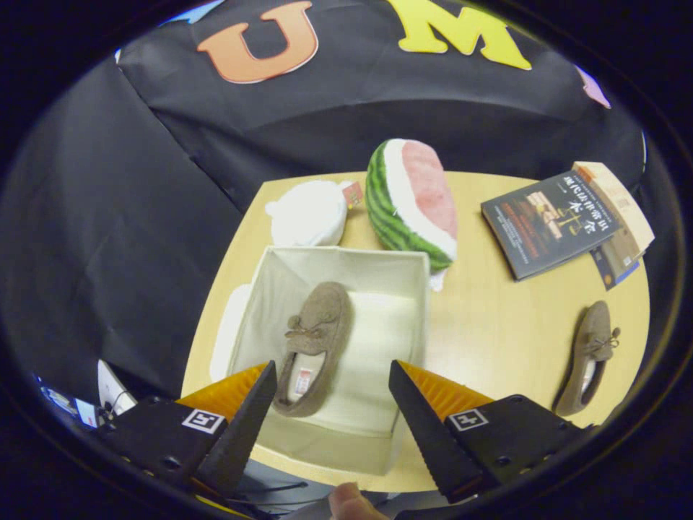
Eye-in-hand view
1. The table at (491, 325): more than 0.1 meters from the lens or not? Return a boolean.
True
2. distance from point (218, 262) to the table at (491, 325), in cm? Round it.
92 centimeters
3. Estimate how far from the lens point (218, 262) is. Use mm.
834 millimeters
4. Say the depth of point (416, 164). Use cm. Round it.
33 centimeters
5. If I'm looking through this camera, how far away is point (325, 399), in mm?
279 millimeters
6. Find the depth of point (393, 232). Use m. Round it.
0.32 meters
